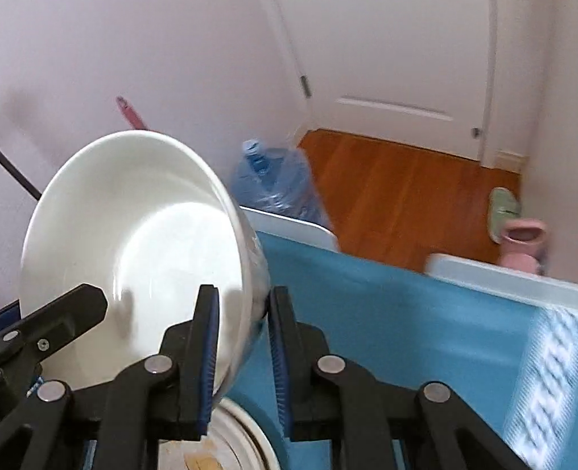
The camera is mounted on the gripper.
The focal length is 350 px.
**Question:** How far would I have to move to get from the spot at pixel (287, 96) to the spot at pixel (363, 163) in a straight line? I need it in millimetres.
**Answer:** Approx. 400 millimetres

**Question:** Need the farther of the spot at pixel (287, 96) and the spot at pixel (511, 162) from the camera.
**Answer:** The spot at pixel (287, 96)

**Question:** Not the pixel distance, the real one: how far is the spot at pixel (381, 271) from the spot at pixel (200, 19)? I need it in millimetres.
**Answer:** Approx. 878 millimetres

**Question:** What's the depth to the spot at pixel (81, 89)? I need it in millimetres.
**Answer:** Approx. 630 millimetres

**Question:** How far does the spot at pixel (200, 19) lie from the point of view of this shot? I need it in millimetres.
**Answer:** Approx. 830 millimetres

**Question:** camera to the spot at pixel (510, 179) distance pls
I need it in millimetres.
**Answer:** Approx. 1119 millimetres

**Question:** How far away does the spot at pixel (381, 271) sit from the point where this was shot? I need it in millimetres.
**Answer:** Approx. 323 millimetres

